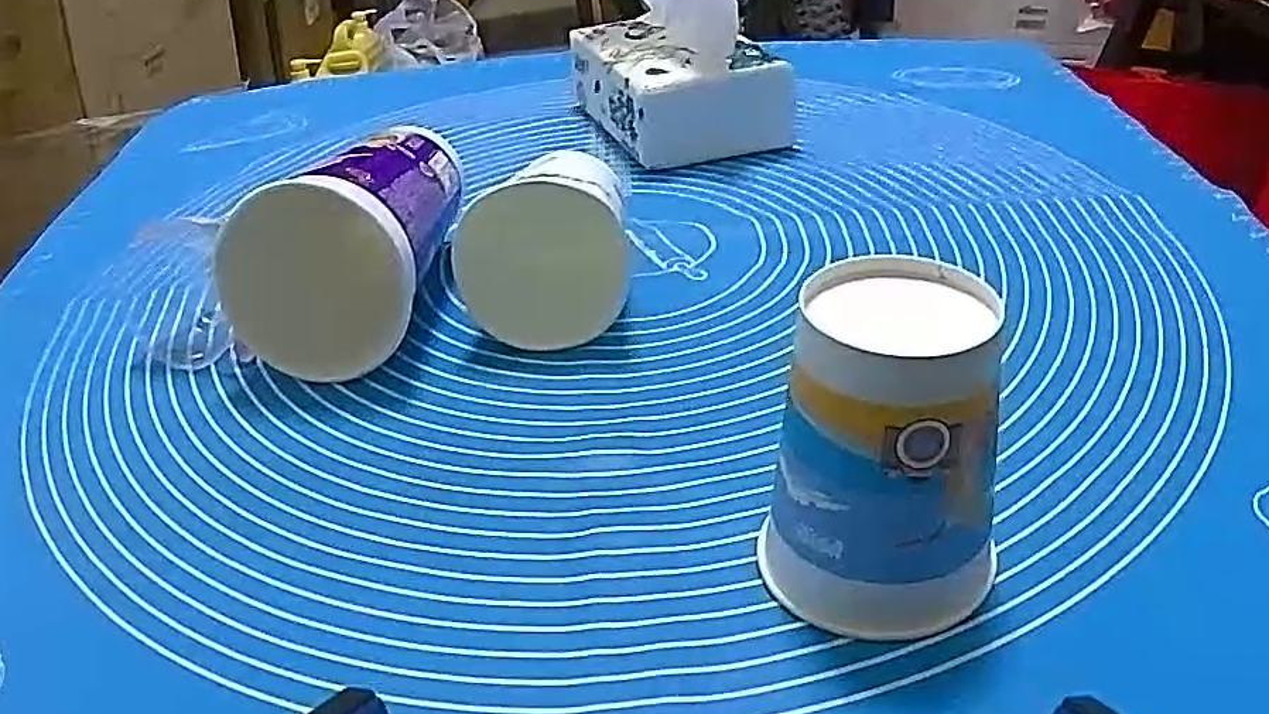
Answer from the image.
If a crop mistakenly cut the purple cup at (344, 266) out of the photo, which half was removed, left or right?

Left

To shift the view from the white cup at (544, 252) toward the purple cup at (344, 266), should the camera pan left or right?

Left

